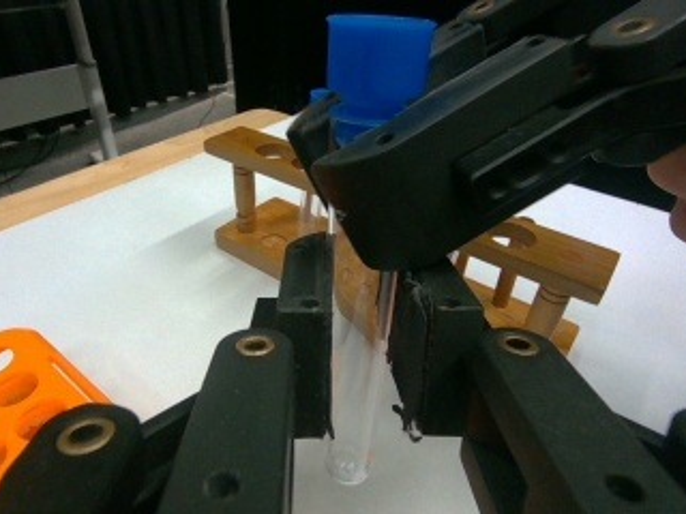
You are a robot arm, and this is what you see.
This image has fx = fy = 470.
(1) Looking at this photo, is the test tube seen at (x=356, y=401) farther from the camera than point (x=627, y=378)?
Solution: no
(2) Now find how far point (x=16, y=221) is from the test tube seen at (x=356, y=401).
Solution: around 42.5 cm
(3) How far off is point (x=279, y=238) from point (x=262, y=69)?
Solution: around 125.0 cm
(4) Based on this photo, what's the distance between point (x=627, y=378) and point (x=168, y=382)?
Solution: around 25.6 cm
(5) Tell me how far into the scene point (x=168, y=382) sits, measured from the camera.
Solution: around 24.6 cm
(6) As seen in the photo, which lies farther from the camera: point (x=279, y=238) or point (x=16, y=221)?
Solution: point (x=16, y=221)
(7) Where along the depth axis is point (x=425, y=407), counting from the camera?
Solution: around 8.0 cm
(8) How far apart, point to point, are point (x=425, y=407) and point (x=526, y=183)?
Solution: around 4.1 cm
